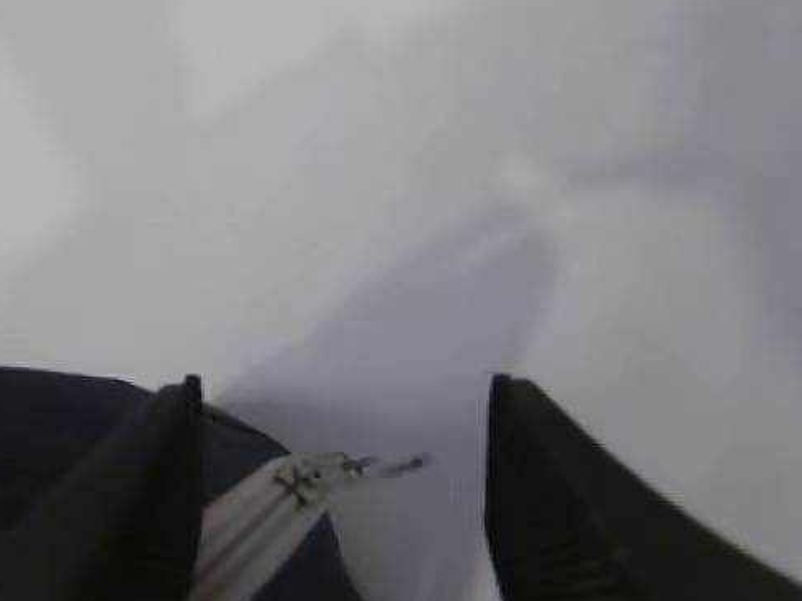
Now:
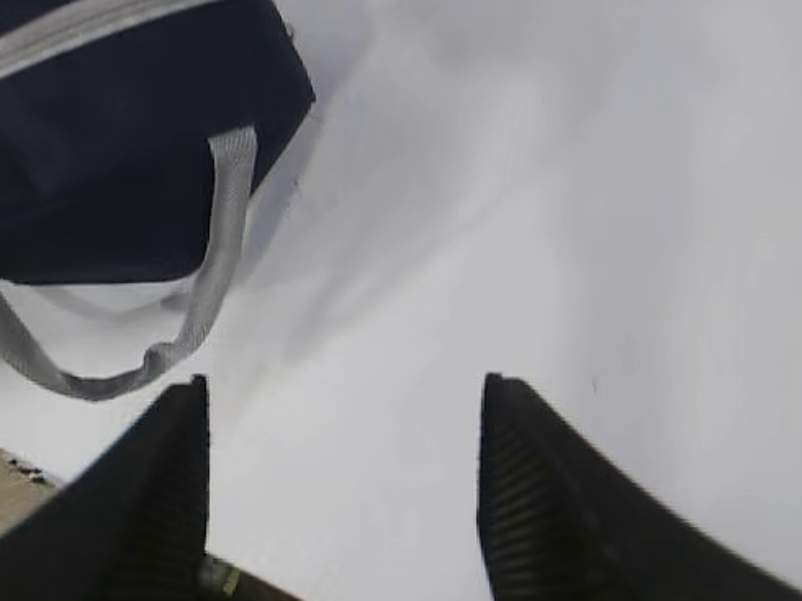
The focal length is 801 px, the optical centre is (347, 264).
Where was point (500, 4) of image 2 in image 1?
[777, 249]
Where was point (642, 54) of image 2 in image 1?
out of view
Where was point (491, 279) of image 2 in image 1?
out of view
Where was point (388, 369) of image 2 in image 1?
out of view
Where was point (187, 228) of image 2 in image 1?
out of view
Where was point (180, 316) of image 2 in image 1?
out of view
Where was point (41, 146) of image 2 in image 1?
out of view
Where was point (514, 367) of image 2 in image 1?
out of view
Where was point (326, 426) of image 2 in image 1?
out of view
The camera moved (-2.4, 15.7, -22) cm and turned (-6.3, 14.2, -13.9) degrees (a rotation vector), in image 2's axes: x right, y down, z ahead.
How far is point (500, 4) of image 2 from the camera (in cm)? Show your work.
Same point in image 1: (777, 249)
Lens distortion: small
Corrected for the turn = (777, 249) rotated by (6.3, -14.2, 13.9) degrees = (551, 238)
Shift in y = 238 - 4 = 234 px
Pixels from centre = 238 - 264 = -26 px
Depth = (focal length · move down - pixels from centre · move ahead) / shift = (801 · 15.7 - (-26) · (-22)) / 234 = (12575.7 - 572) / 234 = 12003.7 / 234 = 51.3 cm
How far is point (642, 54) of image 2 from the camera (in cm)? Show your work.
Same point in image 1: out of view, so can't triangulate
Depth ≈ 50.1 cm
